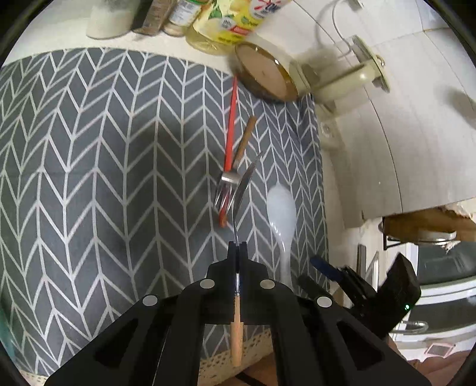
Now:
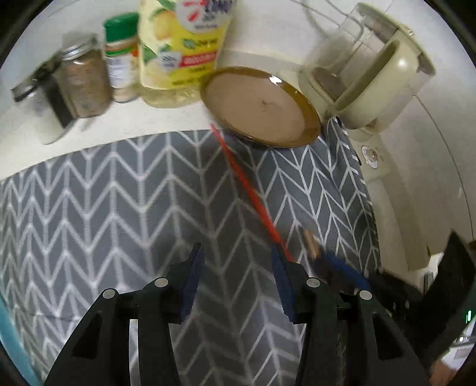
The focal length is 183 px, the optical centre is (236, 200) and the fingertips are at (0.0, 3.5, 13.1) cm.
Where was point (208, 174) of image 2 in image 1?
[225, 98]
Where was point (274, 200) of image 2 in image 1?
[260, 127]
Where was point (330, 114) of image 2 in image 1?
[306, 92]
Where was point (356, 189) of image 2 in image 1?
[312, 140]
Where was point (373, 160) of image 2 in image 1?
[326, 132]
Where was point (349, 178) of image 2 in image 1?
[309, 131]
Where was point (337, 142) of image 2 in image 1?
[306, 108]
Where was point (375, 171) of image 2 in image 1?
[326, 140]
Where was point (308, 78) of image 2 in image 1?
[297, 68]
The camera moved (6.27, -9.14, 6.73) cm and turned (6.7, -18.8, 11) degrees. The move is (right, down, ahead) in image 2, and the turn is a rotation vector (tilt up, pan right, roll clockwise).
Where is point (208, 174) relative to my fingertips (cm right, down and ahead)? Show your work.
Match in image 1: (225, 98)
Lens distortion: too large to triangulate
Depth ~ 16.6 cm
Right of the camera ~ -2.7 cm
Down from the camera ~ -2.4 cm
From the fingertips = (right, down, depth) - fingertips = (-2.7, -2.4, 16.6) - (0.0, 3.5, 13.1) = (-2.7, -5.9, 3.5) cm
Is that point where the fingertips would close? no
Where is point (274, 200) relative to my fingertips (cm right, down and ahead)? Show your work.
Match in image 1: (260, 127)
Lens distortion: too large to triangulate
Depth ~ 17.6 cm
Right of the camera = (x - centre x) * depth / focal length = (274 - 236) * 17.6 / 183 = 3.7 cm
Down from the camera = (y - centre y) * depth / focal length = (200 - 200) * 17.6 / 183 = 0.0 cm
From the fingertips = (right, down, depth) - fingertips = (3.7, 0.0, 17.6) - (0.0, 3.5, 13.1) = (3.7, -3.5, 4.5) cm
Is that point where the fingertips would close? no
